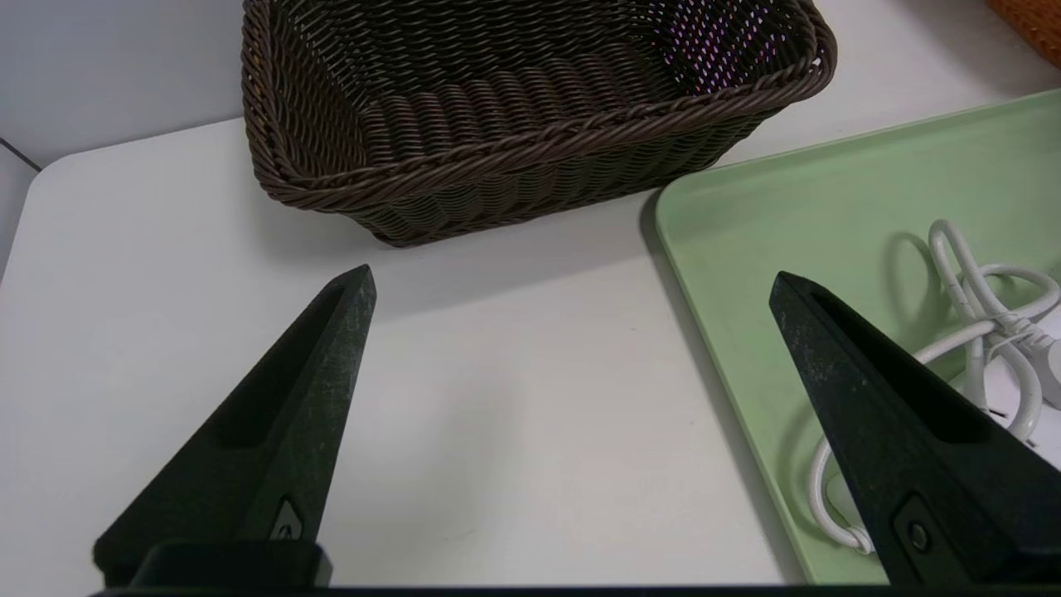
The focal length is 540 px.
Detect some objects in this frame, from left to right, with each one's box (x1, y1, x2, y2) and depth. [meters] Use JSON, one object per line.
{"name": "dark brown wicker basket", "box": [242, 0, 836, 245], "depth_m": 0.384}
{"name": "green tray", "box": [656, 91, 1061, 583], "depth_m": 0.331}

